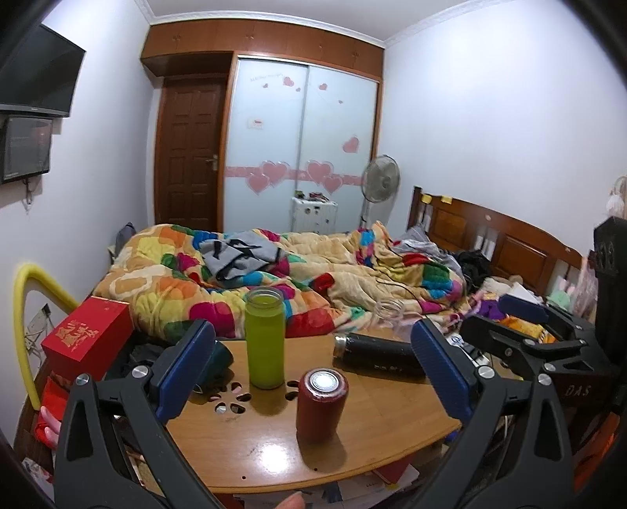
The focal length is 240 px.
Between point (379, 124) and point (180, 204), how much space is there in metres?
2.442

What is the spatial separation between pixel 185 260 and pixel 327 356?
0.820 meters

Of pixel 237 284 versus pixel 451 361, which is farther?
pixel 237 284

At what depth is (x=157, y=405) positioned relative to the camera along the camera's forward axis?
6.2 centimetres

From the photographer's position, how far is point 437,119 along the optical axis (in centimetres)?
148.5

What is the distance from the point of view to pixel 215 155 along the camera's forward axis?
96.91 inches

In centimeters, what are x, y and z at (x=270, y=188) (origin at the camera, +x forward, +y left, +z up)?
(224.5, 41.6, 62.9)

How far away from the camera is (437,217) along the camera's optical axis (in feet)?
5.173

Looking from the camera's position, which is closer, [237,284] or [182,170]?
[237,284]

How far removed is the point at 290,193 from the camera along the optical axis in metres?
2.310

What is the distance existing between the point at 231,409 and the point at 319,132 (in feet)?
7.710

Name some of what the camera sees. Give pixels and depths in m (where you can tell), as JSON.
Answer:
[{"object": "red box", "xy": [87, 337]}, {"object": "red cup", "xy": [321, 405], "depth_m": 0.233}, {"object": "wooden table", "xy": [255, 450], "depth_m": 0.250}, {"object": "green bottle", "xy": [265, 338], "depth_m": 0.334}, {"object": "black flask", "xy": [378, 354], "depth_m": 0.421}]

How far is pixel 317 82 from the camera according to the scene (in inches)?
77.16

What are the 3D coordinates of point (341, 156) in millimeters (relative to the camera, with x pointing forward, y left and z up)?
(2310, -282, 983)

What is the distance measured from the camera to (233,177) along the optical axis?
2.111 m

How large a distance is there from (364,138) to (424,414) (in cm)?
250.1

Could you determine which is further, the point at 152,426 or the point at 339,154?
the point at 339,154

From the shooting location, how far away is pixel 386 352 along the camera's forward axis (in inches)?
16.49
